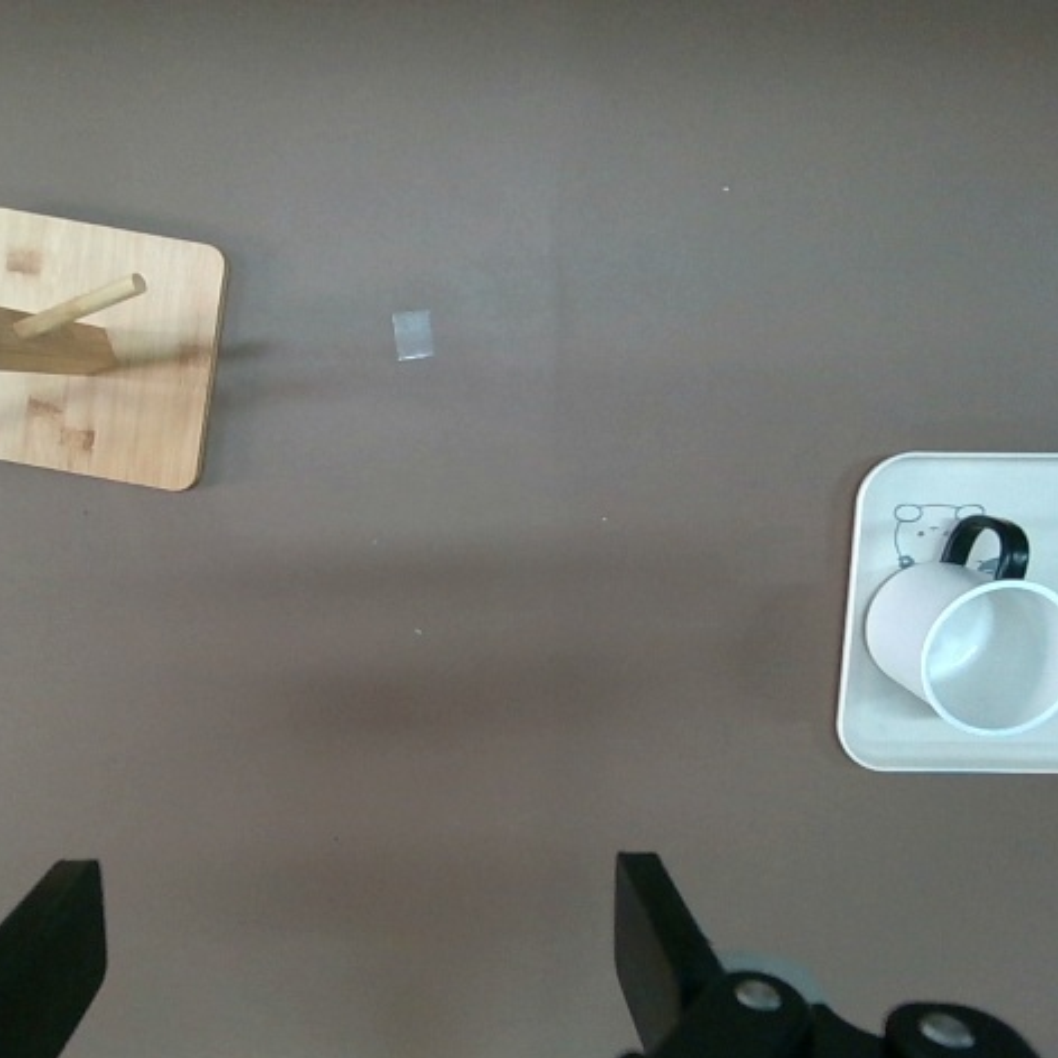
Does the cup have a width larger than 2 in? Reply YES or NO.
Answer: YES
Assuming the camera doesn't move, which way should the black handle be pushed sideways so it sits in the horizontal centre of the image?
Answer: left
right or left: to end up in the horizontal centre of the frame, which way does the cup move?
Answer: left
